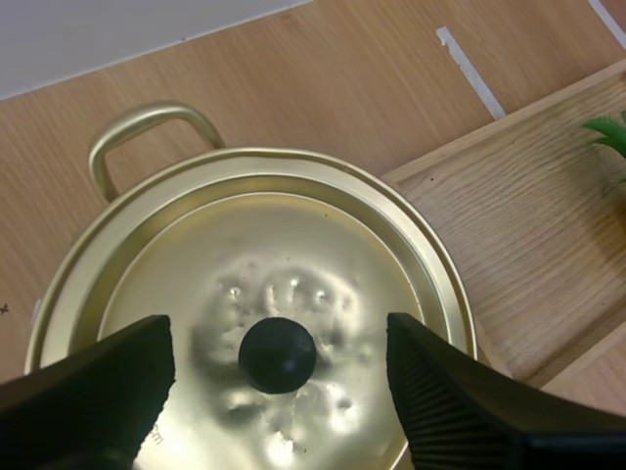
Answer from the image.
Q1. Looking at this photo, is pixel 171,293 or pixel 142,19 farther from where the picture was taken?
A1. pixel 142,19

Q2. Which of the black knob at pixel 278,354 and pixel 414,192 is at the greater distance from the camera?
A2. pixel 414,192

